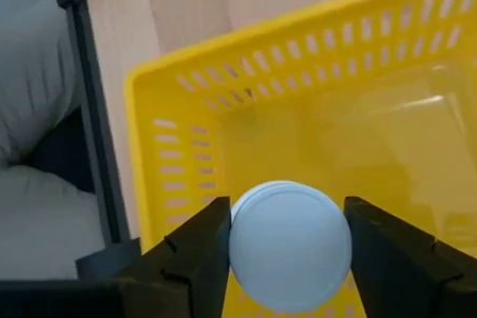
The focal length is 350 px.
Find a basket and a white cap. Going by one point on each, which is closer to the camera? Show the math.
Basket: at (398, 97), depth: about 16.1 cm
White cap: at (290, 231), depth: about 9.6 cm
Comparison: 9.6 < 16.1
Closer to the camera: white cap
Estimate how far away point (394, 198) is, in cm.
15.8
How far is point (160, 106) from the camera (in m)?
0.146
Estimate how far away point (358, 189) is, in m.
0.163
